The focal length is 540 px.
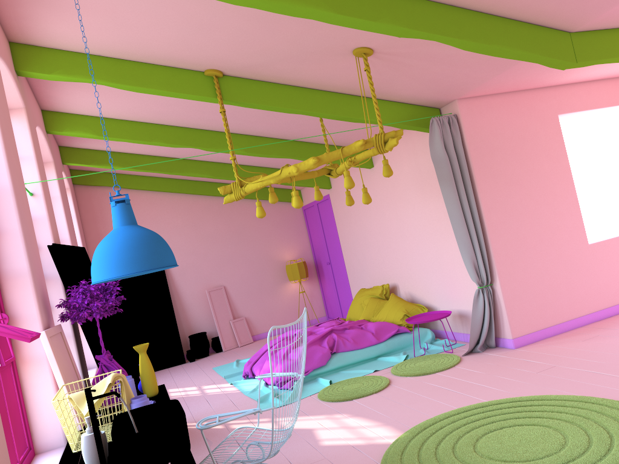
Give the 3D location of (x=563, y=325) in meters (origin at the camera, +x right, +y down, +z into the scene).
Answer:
(3.00, 1.04, 6.33)

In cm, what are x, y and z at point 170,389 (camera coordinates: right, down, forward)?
(-211, 230, 816)

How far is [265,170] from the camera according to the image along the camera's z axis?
9.69 m

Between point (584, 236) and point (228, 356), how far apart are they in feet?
20.8

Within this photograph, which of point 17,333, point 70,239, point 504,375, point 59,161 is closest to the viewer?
point 17,333

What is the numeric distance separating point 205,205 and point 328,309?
344 centimetres

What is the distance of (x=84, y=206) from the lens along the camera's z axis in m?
10.4

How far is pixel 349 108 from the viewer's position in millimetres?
6081

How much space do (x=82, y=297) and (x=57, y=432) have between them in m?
0.90

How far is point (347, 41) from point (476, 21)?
1.15 m

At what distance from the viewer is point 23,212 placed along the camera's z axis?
12.3 ft

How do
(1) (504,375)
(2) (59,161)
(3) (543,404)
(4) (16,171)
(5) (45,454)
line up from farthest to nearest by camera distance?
(2) (59,161) → (1) (504,375) → (3) (543,404) → (4) (16,171) → (5) (45,454)

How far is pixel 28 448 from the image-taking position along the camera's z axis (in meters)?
3.37

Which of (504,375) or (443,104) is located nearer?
(504,375)

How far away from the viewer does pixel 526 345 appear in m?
6.11

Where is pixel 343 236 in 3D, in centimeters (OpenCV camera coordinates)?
(64, -3, 1002)

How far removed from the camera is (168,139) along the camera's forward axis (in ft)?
24.2

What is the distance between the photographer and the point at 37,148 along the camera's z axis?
5462mm

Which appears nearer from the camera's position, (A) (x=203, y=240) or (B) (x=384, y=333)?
(B) (x=384, y=333)

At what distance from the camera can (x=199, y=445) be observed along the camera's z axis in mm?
5174

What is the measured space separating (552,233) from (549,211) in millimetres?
265

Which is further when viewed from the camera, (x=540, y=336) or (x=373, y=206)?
(x=373, y=206)

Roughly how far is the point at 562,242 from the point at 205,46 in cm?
466
